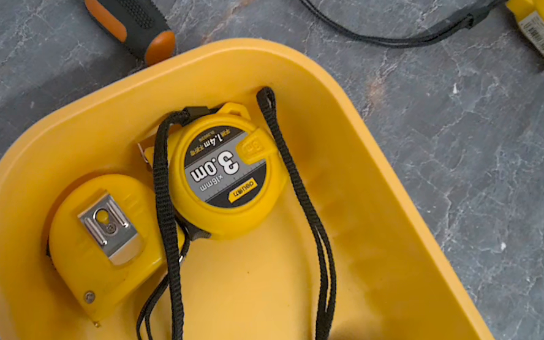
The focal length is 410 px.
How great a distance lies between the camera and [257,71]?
0.197m

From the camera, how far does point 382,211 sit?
0.192 meters

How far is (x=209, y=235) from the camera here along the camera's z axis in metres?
0.198

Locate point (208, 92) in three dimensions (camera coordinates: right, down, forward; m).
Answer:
(-0.032, -0.036, 0.199)

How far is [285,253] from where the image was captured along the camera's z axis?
228 mm

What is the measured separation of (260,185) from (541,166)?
193 millimetres

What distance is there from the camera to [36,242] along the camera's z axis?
0.171 meters

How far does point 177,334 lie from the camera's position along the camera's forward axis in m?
0.189

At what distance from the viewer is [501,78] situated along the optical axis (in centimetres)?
30.2

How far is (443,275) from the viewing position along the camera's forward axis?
17.8 centimetres

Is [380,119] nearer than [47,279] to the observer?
No

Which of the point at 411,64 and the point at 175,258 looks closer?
the point at 175,258

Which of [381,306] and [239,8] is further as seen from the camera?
[239,8]

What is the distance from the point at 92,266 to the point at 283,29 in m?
0.179

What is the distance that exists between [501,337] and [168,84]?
0.725 feet

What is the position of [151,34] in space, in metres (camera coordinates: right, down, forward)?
(-0.065, -0.068, 0.212)

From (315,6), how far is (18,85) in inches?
7.60
